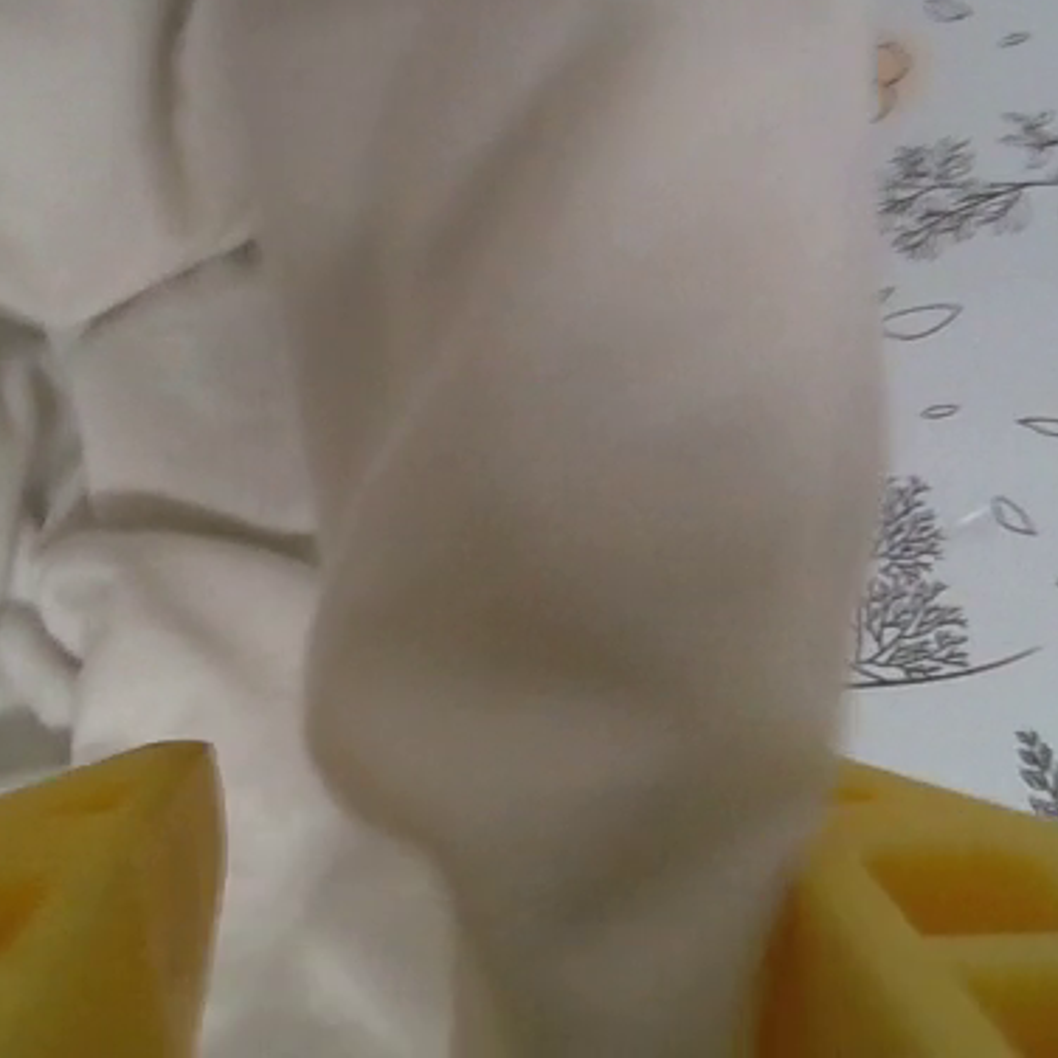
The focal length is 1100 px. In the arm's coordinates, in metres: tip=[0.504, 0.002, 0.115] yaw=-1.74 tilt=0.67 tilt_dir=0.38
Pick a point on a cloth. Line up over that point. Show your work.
Cloth: at (198, 229)
Spot straight below the gripper: (458, 785)
Offset right in the image ≈ -0.055 m
Offset up in the image ≈ 0.064 m
Image right, in the arm's axes = (cos(yaw), sin(yaw)) = (cos(-1.74), sin(-1.74)) = (-0.168, -0.986)
Image up, in the arm's axes = (-sin(yaw), cos(yaw)) = (0.986, -0.168)
Move = offset right × image right + offset up × image up = -0.055 × (-0.168, -0.986) + 0.064 × (0.986, -0.168) = (0.072, 0.043) m
New position = tip + move = (0.504, 0.002) + (0.072, 0.043) = (0.576, 0.045) m
Length of the move = √(0.072² + 0.043²) = 0.084 m
Lined up already (within 0.02 m)? 0.084 ≥ 0.02, so no
